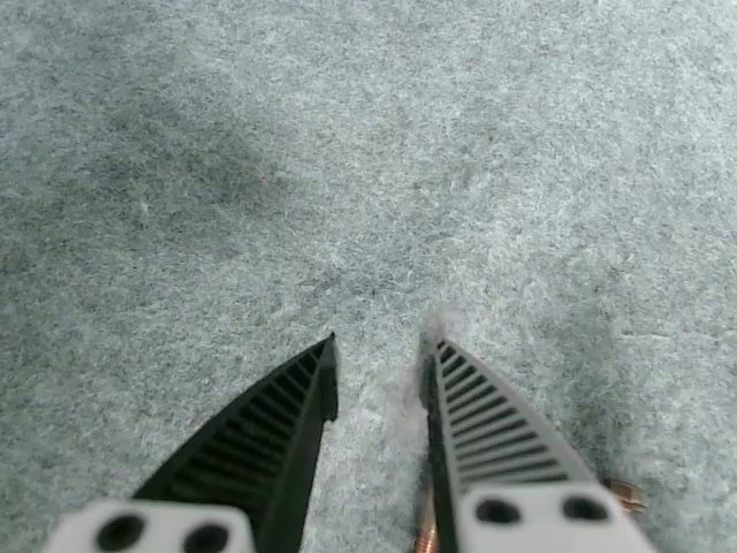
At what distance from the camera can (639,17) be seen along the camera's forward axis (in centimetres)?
31.0

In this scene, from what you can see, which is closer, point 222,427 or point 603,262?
point 222,427

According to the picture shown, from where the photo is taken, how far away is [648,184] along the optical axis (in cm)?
28.1

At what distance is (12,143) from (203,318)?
0.387ft

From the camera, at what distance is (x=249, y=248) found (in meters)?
0.237

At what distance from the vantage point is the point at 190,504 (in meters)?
0.081

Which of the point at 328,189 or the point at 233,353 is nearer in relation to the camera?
the point at 233,353

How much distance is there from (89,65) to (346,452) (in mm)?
216

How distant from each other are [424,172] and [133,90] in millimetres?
145

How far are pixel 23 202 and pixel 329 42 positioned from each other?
0.165 meters

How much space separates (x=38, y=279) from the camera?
22.1cm

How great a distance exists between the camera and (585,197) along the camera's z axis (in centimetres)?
27.2

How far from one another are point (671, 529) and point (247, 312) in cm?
21.6

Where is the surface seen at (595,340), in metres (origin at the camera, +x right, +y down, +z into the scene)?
(0.111, 0.031, 0.253)

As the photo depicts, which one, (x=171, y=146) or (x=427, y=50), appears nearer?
(x=171, y=146)

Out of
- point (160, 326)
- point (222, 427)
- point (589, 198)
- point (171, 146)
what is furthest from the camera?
point (589, 198)

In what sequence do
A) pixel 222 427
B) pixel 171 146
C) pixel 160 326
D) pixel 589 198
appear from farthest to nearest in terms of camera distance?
1. pixel 589 198
2. pixel 171 146
3. pixel 160 326
4. pixel 222 427

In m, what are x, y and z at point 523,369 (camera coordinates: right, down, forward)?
(0.073, 0.043, 0.243)

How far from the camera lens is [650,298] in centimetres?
26.4

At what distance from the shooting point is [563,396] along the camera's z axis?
0.243 meters

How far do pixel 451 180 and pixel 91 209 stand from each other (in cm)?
16.9

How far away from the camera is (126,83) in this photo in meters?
0.248

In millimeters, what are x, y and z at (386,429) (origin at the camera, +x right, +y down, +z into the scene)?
(8, 66, 225)
